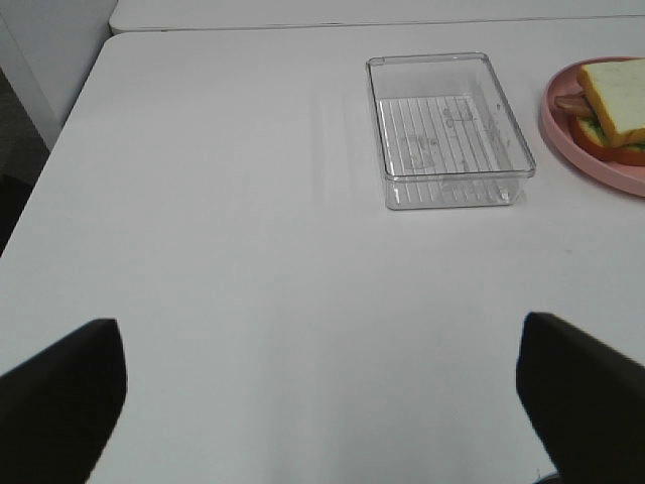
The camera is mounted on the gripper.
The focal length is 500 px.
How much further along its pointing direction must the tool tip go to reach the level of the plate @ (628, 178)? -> 33.5 cm
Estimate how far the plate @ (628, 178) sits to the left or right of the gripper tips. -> 28.5 cm right
